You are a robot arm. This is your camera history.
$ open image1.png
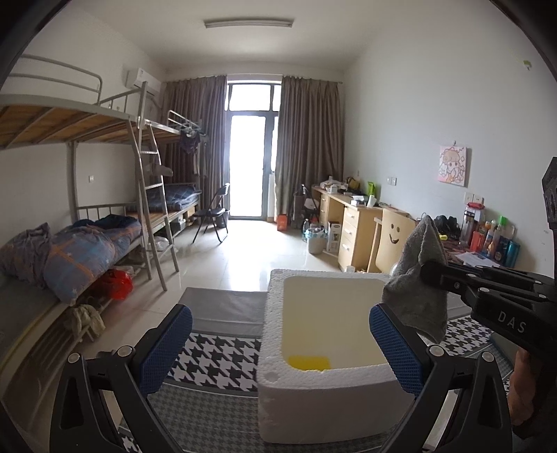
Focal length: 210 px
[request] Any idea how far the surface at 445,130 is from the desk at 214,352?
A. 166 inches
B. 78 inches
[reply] B
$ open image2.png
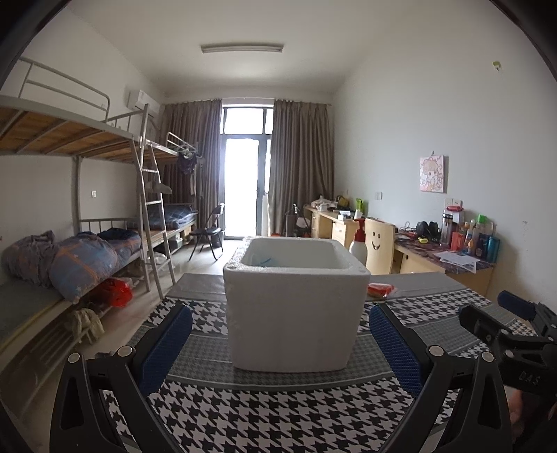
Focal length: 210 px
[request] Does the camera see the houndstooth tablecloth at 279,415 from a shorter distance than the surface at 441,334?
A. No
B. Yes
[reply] B
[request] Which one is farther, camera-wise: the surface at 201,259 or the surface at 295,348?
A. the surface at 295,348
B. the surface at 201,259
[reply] B
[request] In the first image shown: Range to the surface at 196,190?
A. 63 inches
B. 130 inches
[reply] B
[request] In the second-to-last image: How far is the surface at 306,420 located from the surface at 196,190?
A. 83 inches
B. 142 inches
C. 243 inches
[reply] B
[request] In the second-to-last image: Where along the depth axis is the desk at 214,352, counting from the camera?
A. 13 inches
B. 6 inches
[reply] A
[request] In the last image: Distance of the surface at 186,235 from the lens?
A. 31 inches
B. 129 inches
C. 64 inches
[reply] B
